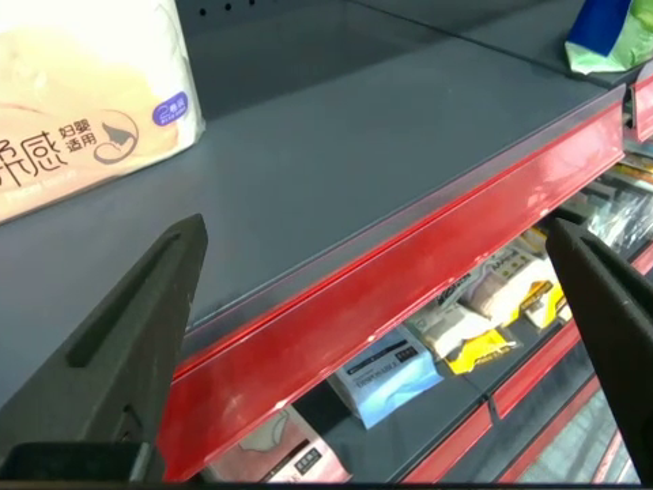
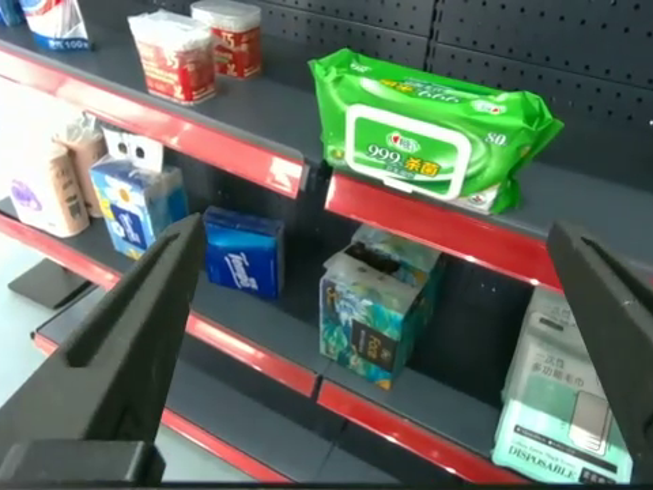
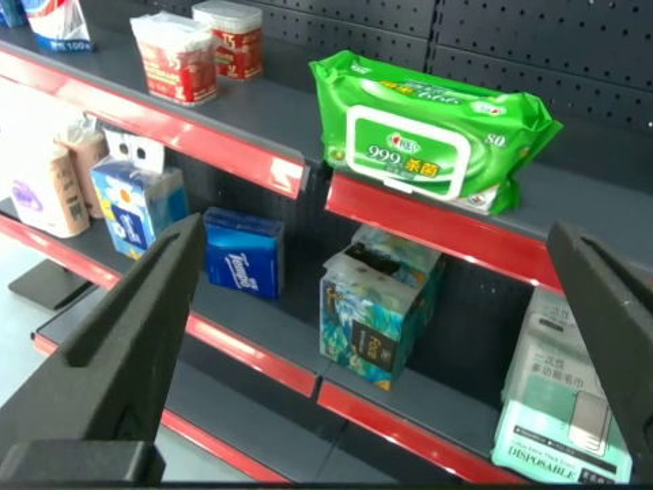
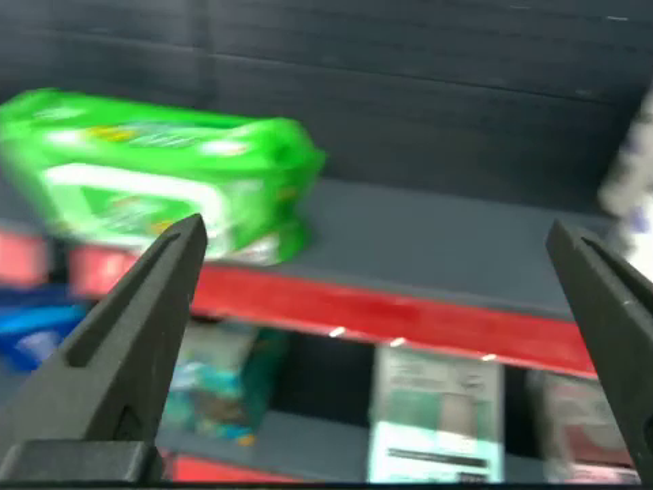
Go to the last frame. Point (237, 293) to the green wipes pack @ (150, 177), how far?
~0.109 m
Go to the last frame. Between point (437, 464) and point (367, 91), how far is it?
~0.484 m
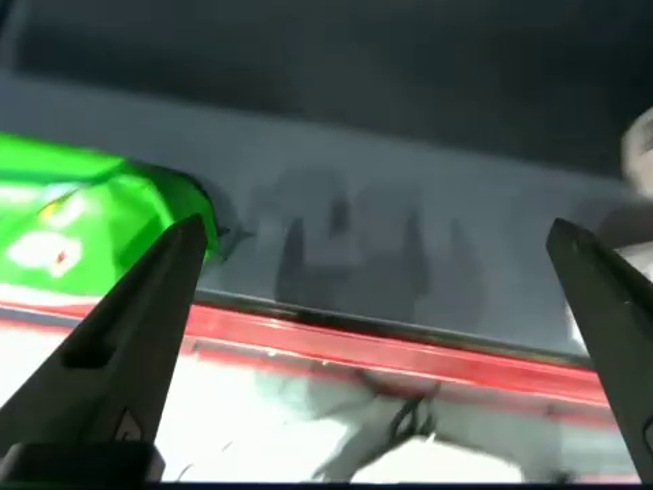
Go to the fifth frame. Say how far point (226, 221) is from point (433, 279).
~0.142 m
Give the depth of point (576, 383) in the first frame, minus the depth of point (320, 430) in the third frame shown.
-0.142 m
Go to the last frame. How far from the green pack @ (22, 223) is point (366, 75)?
~0.242 m
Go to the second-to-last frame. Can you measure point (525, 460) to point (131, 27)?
~0.790 m
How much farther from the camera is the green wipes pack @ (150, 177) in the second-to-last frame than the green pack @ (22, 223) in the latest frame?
0.098 m
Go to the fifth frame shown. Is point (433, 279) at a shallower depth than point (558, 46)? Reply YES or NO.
YES
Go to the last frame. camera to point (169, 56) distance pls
~0.333 m
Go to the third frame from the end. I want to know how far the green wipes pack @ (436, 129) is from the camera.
~0.366 m
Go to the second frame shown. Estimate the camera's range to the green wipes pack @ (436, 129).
~0.365 m
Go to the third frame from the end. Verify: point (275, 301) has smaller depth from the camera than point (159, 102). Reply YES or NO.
NO
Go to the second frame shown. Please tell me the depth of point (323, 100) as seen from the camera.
~0.409 m
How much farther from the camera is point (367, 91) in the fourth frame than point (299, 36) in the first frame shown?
0.155 m
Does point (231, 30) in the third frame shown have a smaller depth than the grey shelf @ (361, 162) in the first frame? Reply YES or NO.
NO
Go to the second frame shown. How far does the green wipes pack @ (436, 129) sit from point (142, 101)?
~0.386 m
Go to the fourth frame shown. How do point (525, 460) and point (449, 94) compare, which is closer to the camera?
point (449, 94)
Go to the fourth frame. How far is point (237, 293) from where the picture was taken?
~0.353 m
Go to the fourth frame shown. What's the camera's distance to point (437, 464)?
~0.576 m
